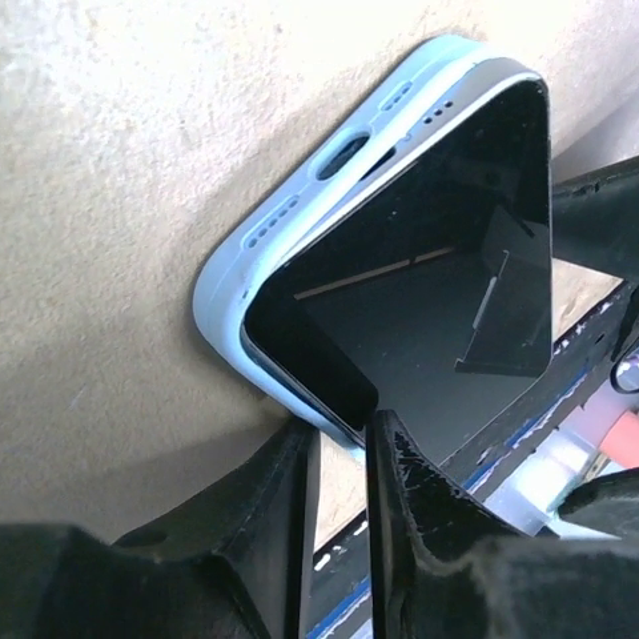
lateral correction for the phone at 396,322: Right
